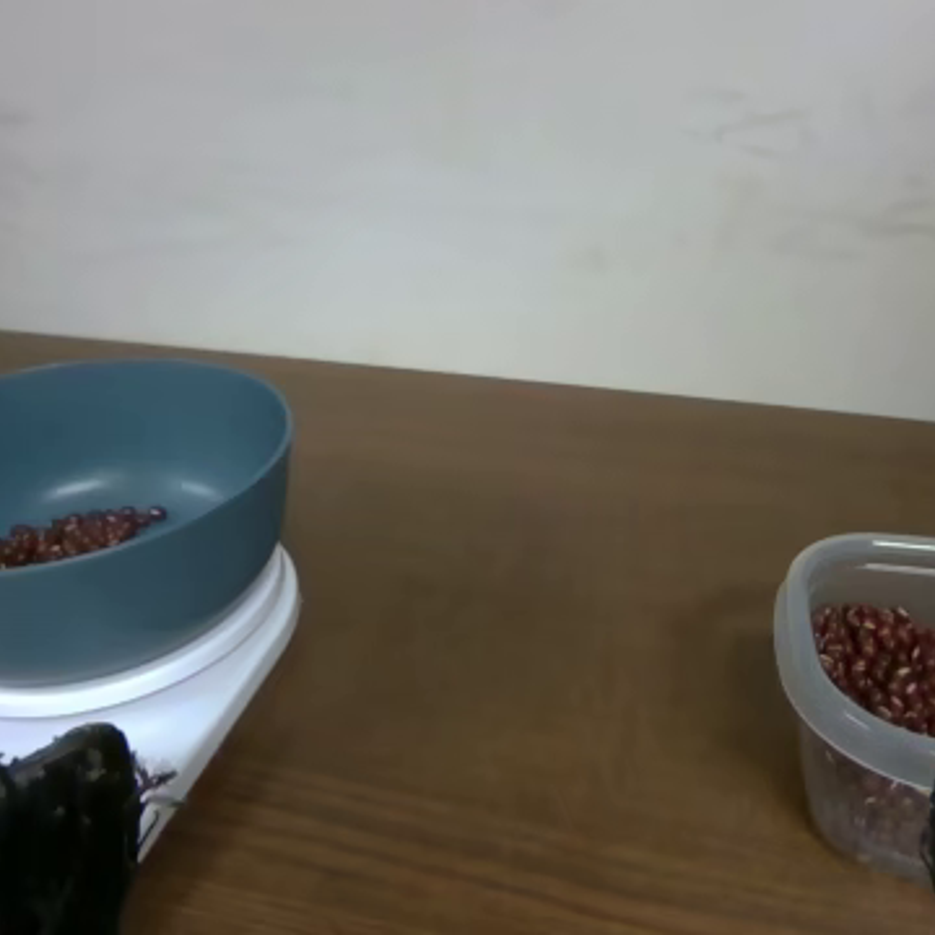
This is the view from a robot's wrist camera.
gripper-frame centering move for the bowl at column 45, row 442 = 23 cm left; 8 cm down
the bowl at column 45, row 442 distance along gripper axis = 28 cm
